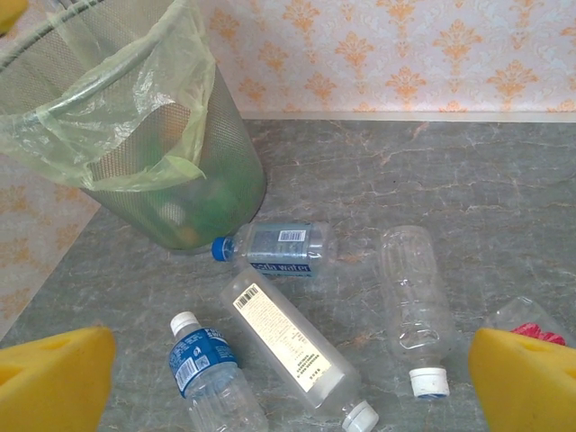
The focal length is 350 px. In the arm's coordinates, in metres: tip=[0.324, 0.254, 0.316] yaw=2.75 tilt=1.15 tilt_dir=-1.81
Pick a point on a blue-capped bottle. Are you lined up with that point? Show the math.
Blue-capped bottle: pixel (270, 245)
Spot straight below the gripper: below the picture
Gap right in the picture ≈ -0.109 m
Gap up in the picture ≈ 0.201 m
Picture right, in the arm's axes = (cos(yaw), sin(yaw)) = (cos(2.75), sin(2.75)) = (-0.924, 0.382)
Picture up, in the arm's axes = (-sin(yaw), cos(yaw)) = (-0.382, -0.924)
Move = gap right · picture right + gap up · picture up = -0.109 · (-0.924, 0.382) + 0.201 · (-0.382, -0.924) = (0.024, -0.227) m
Target = tip + move = (0.324, 0.254) + (0.024, -0.227) = (0.348, 0.027) m
Length of the move = √(0.024² + (-0.227)²) = 0.228 m
Lined up (within 0.02 m)? 0.228 ≥ 0.02, so no
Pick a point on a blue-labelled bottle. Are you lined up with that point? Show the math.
Blue-labelled bottle: pixel (202, 360)
Spot straight below the gripper: below the picture
Gap right in the picture ≈ -0.178 m
Gap up in the picture ≈ 0.074 m
Picture right, in the arm's axes = (cos(yaw), sin(yaw)) = (cos(2.75), sin(2.75)) = (-0.924, 0.382)
Picture up, in the arm's axes = (-sin(yaw), cos(yaw)) = (-0.382, -0.924)
Move = gap right · picture right + gap up · picture up = -0.178 · (-0.924, 0.382) + 0.074 · (-0.382, -0.924) = (0.136, -0.136) m
Target = tip + move = (0.324, 0.254) + (0.136, -0.136) = (0.460, 0.118) m
Length of the move = √(0.136² + (-0.136)²) = 0.192 m
Lined up (within 0.02 m)? 0.192 ≥ 0.02, so no
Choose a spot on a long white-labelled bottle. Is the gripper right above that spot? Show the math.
Long white-labelled bottle: pixel (289, 346)
Spot straight below the gripper: below the picture
Gap right in the picture ≈ -0.086 m
Gap up in the picture ≈ 0.079 m
Picture right, in the arm's axes = (cos(yaw), sin(yaw)) = (cos(2.75), sin(2.75)) = (-0.924, 0.382)
Picture up, in the arm's axes = (-sin(yaw), cos(yaw)) = (-0.382, -0.924)
Move = gap right · picture right + gap up · picture up = -0.086 · (-0.924, 0.382) + 0.079 · (-0.382, -0.924) = (0.049, -0.106) m
Target = tip + move = (0.324, 0.254) + (0.049, -0.106) = (0.373, 0.148) m
Length of the move = √(0.049² + (-0.106)²) = 0.117 m
Lined up (within 0.02 m)? 0.117 ≥ 0.02, so no
